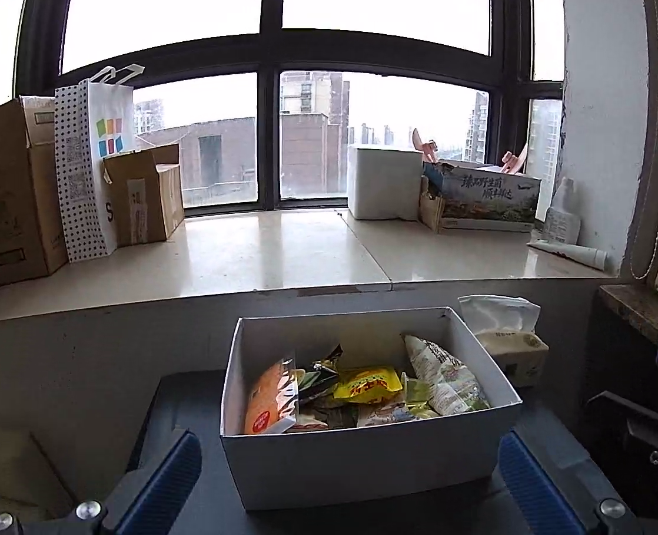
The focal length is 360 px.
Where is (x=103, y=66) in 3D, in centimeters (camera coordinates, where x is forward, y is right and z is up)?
(78.1, -64.9, 61.1)

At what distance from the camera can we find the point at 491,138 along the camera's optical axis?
1.040 metres

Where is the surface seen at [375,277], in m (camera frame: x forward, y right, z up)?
(0.553, 0.071, -0.015)

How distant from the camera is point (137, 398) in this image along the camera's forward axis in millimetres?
529

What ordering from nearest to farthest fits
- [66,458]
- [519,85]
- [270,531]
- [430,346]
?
1. [270,531]
2. [430,346]
3. [66,458]
4. [519,85]

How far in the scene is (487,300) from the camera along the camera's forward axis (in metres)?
0.480

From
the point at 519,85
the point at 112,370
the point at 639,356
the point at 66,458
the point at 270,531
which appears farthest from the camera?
the point at 519,85

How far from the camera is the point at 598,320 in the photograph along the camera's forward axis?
63.9 cm

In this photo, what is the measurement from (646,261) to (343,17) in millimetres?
997

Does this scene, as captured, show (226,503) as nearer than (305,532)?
No

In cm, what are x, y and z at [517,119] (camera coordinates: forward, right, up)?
(96.3, 57.1, 48.9)

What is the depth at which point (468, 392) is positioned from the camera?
1.145 ft

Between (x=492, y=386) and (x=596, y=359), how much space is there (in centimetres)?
58.1

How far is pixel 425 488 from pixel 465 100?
1089 millimetres

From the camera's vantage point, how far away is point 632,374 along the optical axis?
29.62 inches

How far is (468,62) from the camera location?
92.3 centimetres

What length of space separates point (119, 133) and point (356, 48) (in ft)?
2.163

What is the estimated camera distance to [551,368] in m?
0.661

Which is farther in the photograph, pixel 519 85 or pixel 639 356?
pixel 519 85

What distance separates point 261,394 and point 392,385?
0.491 feet

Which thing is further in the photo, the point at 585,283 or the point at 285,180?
the point at 285,180

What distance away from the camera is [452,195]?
81.4 centimetres

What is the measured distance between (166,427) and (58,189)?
1.872ft
